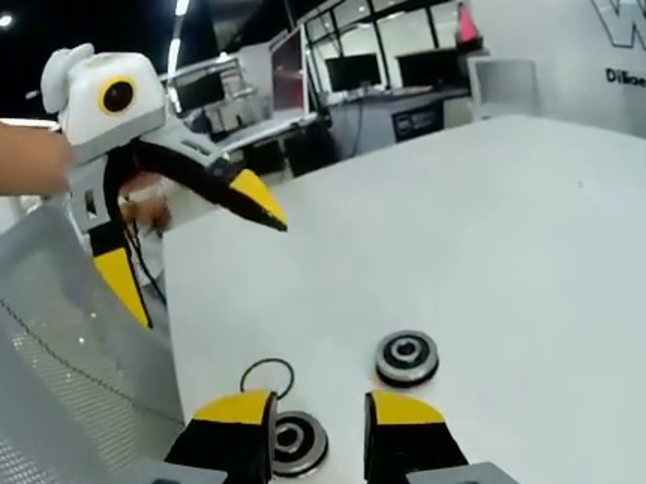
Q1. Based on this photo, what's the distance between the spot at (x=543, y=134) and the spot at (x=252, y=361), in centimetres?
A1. Close to 87.7 cm.

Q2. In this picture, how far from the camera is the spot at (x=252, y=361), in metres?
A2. The depth is 0.239 m.

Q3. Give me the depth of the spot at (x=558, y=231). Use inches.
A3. That's 11.7 in.

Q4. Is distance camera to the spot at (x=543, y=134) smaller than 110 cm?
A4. Yes.

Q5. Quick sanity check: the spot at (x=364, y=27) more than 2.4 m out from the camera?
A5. Yes.

